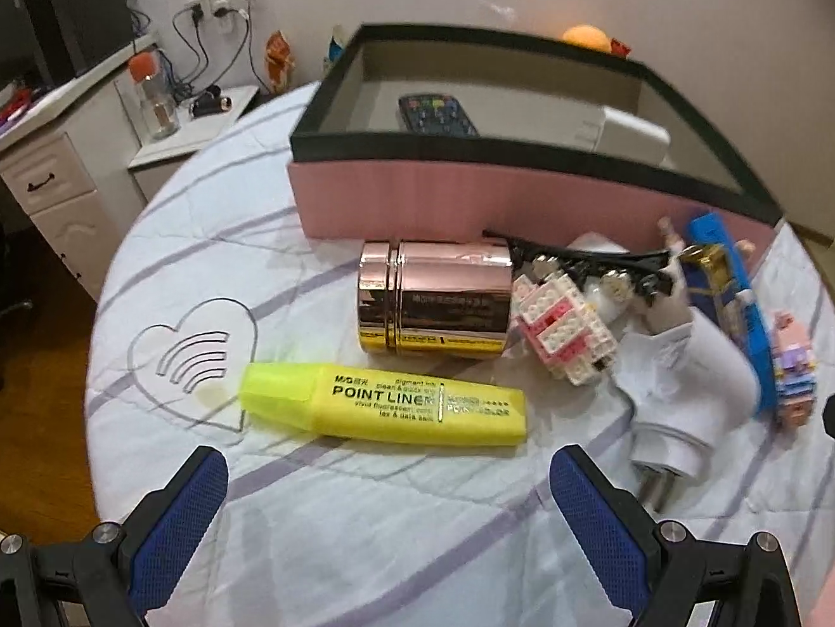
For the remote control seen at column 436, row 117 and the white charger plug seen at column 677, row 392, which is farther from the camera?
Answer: remote control
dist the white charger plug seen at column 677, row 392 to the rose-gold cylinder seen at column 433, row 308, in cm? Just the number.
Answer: 9.2
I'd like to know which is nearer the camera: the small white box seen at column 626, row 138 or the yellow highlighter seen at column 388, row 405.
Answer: yellow highlighter
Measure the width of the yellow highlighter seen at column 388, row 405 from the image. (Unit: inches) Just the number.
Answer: 1.0
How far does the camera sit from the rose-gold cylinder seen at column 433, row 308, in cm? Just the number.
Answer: 12.7
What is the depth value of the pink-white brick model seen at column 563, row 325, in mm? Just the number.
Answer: 117
